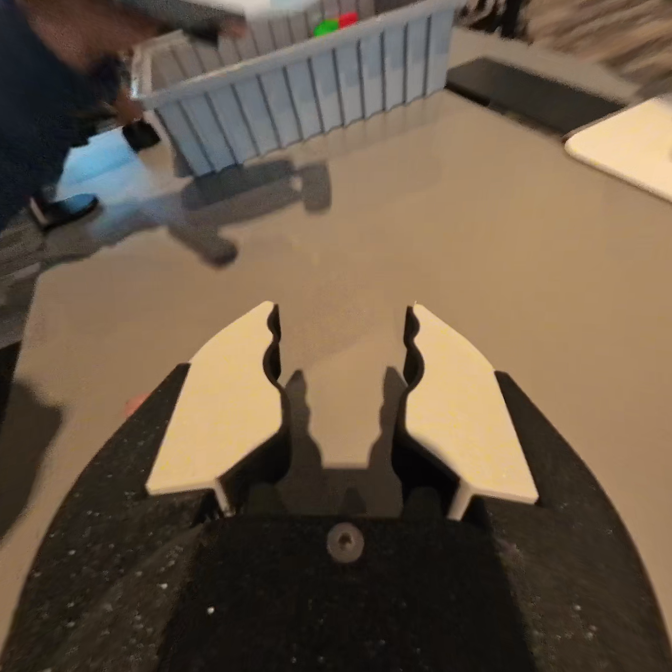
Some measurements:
Q: In this image, which is closer: the spot at pixel [395, 156] or the spot at pixel [507, 262]?
A. the spot at pixel [395, 156]
B. the spot at pixel [507, 262]
A: B
Q: In this image, which is closer: the spot at pixel [647, 350] or the spot at pixel [418, 376]?
A. the spot at pixel [647, 350]
B. the spot at pixel [418, 376]
A: B
Q: In this image, which is closer: the spot at pixel [286, 243] or the spot at pixel [198, 369]?
A. the spot at pixel [198, 369]
B. the spot at pixel [286, 243]
A: A
Q: Work out how far the spot at pixel [40, 74] is from the camera's viewpoint.
A. 21.8 centimetres
B. 41.2 centimetres
C. 78.0 centimetres
A: A
Q: How far is it from the spot at pixel [507, 262] over to the spot at pixel [40, 74]?
A. 80.0 centimetres
B. 37.6 centimetres
A: B
